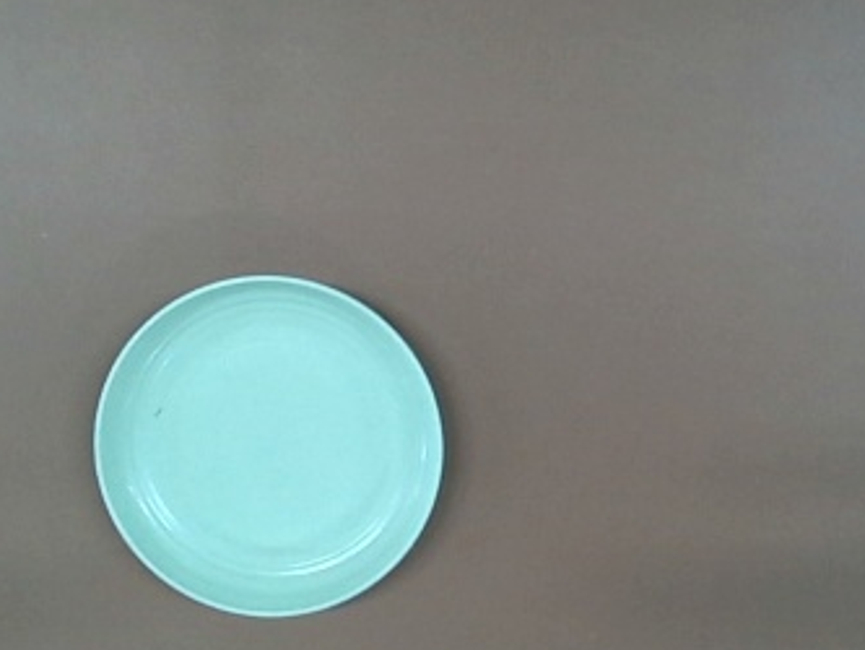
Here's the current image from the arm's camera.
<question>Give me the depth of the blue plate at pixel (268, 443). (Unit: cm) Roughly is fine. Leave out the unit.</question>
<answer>59</answer>
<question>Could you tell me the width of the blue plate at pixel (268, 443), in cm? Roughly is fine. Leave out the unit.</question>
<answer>20</answer>
